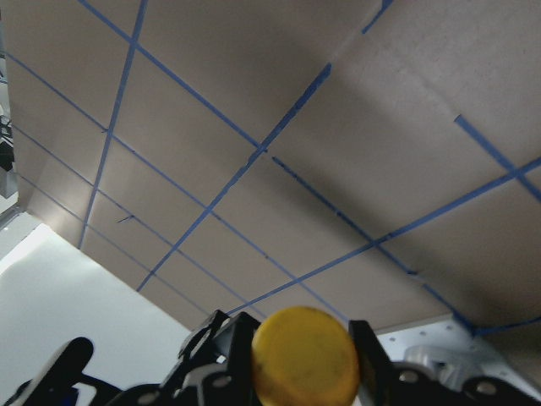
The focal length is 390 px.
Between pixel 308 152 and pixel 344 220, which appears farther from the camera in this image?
pixel 344 220

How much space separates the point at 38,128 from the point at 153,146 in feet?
1.12

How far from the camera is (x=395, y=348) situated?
0.81 m

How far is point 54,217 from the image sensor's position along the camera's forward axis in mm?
1223

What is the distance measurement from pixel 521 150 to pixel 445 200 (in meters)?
0.12

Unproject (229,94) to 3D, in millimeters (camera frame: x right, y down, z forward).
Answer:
(-61, -155, 560)

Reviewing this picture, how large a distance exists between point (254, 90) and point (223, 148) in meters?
0.14

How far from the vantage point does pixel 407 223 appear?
58.2cm

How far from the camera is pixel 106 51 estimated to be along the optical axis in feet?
2.00

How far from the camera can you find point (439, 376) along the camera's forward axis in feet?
2.38

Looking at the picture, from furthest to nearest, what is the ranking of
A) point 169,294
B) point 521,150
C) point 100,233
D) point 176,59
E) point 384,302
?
1. point 169,294
2. point 100,233
3. point 384,302
4. point 176,59
5. point 521,150

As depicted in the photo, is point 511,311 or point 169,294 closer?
point 511,311

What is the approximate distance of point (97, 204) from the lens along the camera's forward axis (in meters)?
1.01

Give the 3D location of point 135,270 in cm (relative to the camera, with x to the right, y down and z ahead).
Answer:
(-42.3, 20.8, 121.8)

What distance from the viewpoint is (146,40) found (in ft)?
1.83

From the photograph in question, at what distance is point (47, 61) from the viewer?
69.3 centimetres

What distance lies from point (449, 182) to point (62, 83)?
0.68m

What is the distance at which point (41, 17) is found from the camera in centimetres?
62.0

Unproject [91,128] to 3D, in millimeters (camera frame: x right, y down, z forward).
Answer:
(-358, -148, 779)

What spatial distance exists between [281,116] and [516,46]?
28.3cm

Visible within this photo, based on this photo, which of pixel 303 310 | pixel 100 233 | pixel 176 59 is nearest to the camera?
pixel 303 310

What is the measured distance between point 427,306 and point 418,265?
0.11m

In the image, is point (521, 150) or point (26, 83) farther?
point (26, 83)
